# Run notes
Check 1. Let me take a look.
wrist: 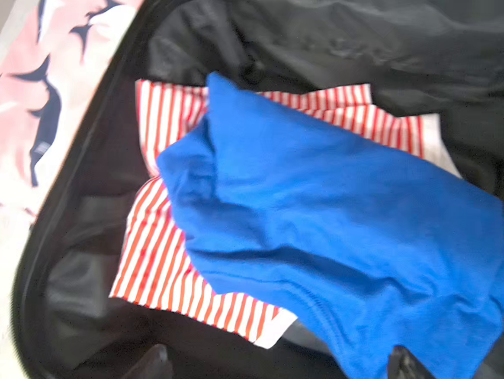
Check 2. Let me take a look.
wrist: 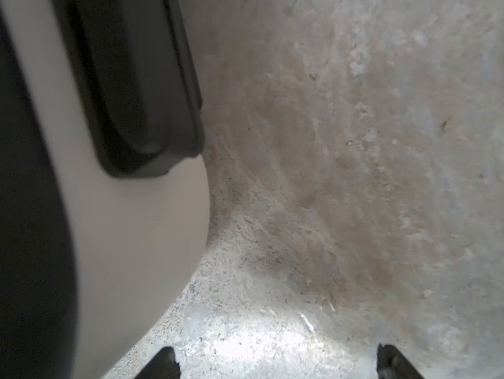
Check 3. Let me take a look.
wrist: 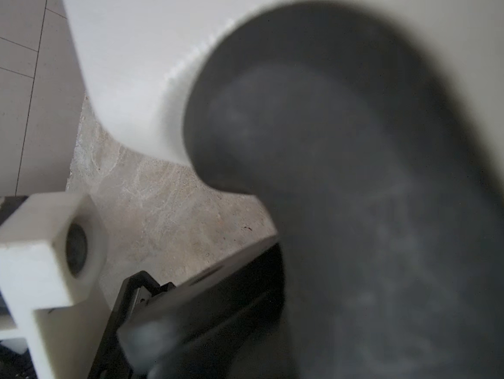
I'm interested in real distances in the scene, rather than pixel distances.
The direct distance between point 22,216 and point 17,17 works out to 504 millimeters.
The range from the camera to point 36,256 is 96 millimeters.
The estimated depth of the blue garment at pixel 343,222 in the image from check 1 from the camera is 216 millimeters.
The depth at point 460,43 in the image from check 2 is 100 millimeters.
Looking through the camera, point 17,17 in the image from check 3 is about 462 millimeters away.
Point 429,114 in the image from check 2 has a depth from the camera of 105 millimeters.
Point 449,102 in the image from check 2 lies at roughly 102 millimeters from the camera.
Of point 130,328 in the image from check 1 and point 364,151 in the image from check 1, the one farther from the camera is point 130,328 in the image from check 1.
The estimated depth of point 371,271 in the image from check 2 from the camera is 114 millimeters.
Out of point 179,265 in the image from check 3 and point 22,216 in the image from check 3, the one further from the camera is point 179,265 in the image from check 3.
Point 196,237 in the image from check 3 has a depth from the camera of 333 millimeters.
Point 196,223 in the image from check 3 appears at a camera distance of 334 millimeters.
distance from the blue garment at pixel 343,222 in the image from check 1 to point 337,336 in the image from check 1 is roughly 78 millimeters
